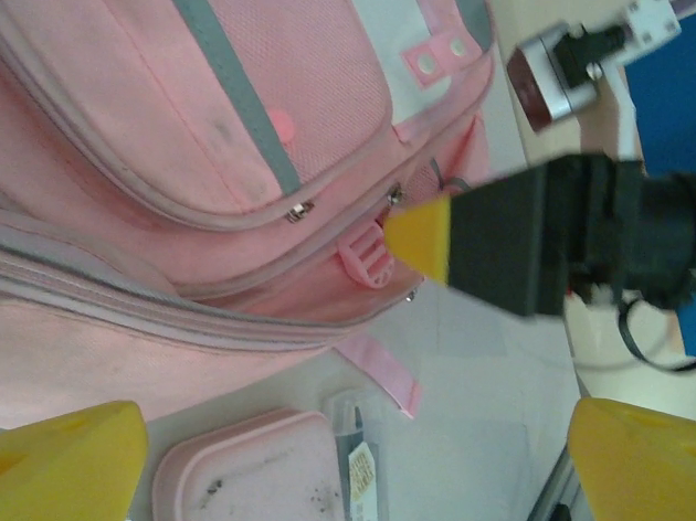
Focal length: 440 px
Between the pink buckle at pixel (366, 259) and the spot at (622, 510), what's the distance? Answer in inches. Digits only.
7.0
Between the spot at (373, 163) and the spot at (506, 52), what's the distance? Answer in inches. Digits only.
19.8
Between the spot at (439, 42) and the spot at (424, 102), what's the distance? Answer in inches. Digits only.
1.9
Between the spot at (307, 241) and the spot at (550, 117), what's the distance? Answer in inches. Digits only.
5.0
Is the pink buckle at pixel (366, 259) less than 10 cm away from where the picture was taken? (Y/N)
N
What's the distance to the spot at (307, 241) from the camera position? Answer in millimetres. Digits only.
205
